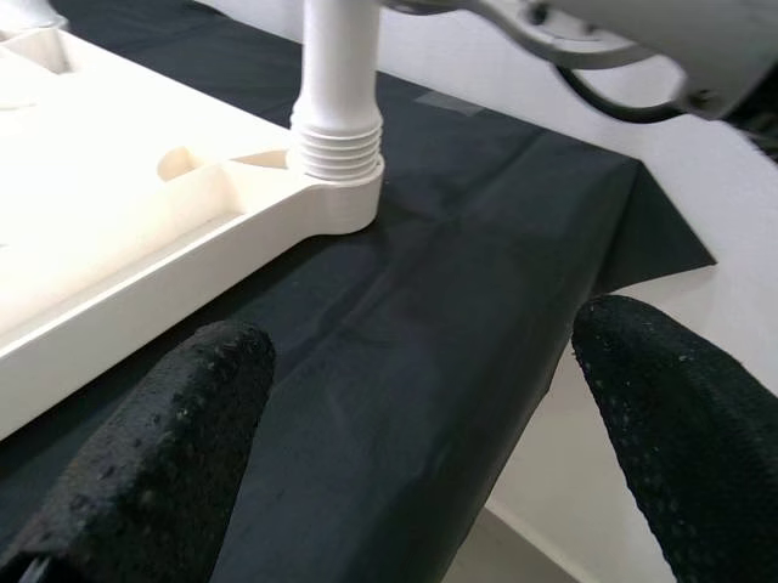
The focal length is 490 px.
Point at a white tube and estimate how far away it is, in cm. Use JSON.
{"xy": [336, 118], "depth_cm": 25.3}
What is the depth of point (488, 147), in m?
0.404
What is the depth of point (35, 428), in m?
0.177
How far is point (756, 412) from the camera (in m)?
0.060
